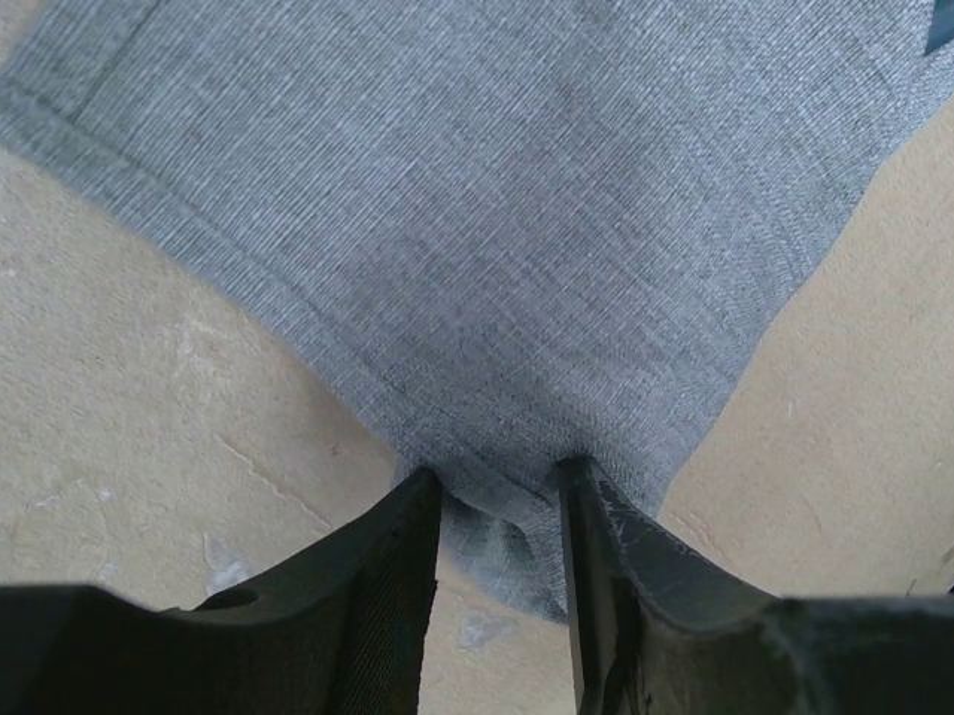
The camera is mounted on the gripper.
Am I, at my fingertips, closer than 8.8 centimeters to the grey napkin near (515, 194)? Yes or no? Yes.
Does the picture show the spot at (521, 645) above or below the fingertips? Below.
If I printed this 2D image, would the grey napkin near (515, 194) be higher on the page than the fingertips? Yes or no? Yes.
